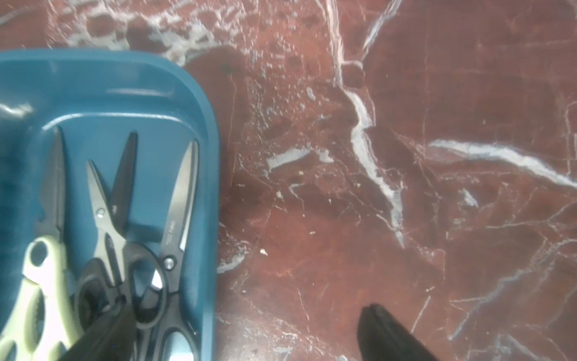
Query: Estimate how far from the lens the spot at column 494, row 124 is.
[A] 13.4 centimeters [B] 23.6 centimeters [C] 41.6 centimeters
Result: B
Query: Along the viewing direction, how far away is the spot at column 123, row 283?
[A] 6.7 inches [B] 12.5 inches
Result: A
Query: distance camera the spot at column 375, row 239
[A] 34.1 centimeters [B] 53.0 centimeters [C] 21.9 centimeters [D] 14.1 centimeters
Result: C
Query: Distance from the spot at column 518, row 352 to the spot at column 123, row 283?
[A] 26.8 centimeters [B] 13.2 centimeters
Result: A
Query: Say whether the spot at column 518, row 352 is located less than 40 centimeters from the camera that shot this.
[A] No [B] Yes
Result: B
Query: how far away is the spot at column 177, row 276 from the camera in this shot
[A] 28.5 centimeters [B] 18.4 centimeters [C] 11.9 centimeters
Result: B
